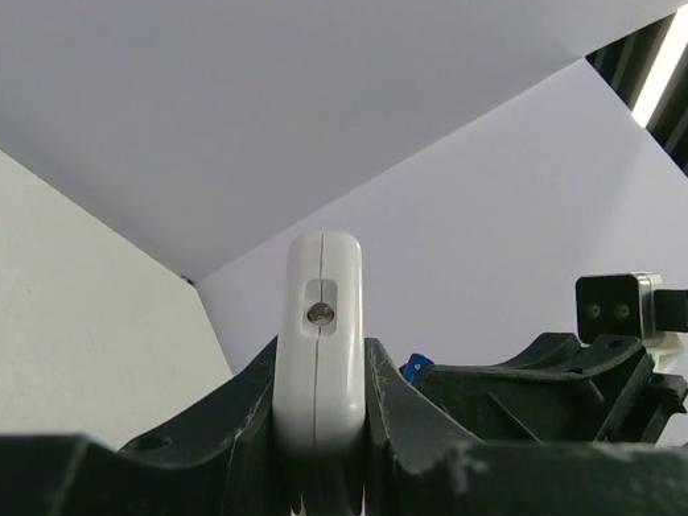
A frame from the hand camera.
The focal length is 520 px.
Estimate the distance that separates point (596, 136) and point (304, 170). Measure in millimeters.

566 mm

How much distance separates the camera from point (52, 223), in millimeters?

633 mm

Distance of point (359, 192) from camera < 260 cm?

Yes

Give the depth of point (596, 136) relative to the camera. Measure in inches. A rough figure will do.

40 in

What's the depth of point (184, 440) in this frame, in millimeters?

70 mm

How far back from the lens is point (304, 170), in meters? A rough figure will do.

0.96 m

